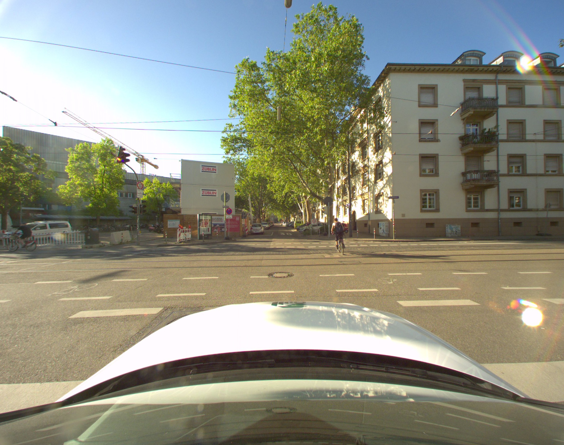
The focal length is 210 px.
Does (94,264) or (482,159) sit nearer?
(94,264)

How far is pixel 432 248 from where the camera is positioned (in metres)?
11.6

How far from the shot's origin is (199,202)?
2480 centimetres

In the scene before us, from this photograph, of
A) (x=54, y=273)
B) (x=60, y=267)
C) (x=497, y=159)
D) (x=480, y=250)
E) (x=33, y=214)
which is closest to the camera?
(x=54, y=273)

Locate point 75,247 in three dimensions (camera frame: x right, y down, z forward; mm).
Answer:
(-16467, 2000, 16525)

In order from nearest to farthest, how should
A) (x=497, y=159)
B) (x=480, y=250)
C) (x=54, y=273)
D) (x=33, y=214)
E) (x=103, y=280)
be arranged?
1. (x=103, y=280)
2. (x=54, y=273)
3. (x=480, y=250)
4. (x=497, y=159)
5. (x=33, y=214)

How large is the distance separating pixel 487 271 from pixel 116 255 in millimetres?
15415

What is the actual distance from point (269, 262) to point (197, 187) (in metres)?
19.9

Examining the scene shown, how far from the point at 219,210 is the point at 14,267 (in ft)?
58.6

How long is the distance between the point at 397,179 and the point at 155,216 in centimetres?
5756

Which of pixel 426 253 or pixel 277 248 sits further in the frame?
pixel 277 248

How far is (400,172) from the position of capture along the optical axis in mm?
18921

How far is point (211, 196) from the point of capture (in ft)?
83.1

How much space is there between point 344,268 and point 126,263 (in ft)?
27.3

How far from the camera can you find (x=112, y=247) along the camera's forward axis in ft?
52.3

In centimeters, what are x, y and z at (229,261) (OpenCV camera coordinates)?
(-233, 163, 873)

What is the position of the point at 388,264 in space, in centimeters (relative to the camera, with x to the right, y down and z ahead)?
(362, 152, 745)

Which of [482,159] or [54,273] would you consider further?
[482,159]

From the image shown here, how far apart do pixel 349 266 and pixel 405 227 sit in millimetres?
14355

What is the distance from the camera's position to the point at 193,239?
20348 millimetres

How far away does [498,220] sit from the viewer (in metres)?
19.2

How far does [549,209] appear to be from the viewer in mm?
19376

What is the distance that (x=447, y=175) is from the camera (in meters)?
19.1
